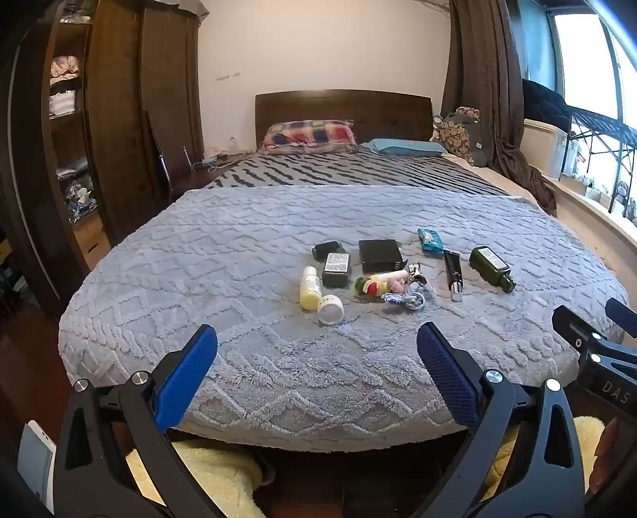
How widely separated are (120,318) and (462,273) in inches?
23.61

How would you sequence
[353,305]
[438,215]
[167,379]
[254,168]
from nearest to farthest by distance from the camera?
[167,379], [353,305], [438,215], [254,168]

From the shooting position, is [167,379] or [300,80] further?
[300,80]

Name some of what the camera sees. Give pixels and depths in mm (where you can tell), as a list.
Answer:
- dark green bottle [491,268]: 347 mm
- black box [380,255]: 415 mm
- dark wooden wardrobe [120,120]
- white jar [331,309]: 306 mm
- black tube [454,274]: 357 mm
- white-and-yellow bottle [309,288]: 335 mm

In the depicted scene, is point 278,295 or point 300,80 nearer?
point 278,295

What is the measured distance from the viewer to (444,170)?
1210 mm

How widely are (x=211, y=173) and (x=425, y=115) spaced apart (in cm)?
175.5

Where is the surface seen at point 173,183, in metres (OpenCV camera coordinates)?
(-0.993, -0.500, 1.402)

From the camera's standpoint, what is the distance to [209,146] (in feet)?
6.33

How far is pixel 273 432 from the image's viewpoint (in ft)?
0.79

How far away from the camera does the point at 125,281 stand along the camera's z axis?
14.84 inches

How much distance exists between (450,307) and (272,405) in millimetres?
274

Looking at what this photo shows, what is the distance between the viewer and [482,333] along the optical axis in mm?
272

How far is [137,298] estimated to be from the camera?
13.49 inches

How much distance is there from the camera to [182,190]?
136.3cm

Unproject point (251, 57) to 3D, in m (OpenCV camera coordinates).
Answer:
(-0.573, -1.674, 1.501)

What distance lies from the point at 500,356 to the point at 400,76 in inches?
84.83

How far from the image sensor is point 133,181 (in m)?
1.15
